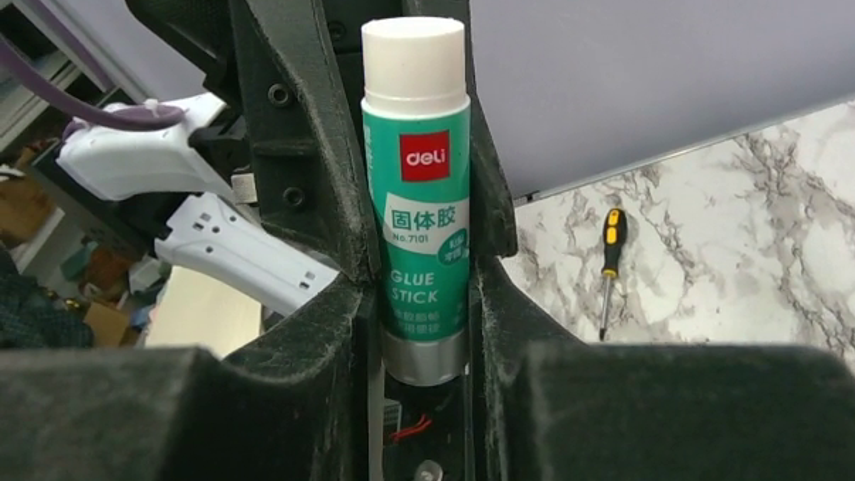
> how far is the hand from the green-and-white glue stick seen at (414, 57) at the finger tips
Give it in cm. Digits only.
7.1
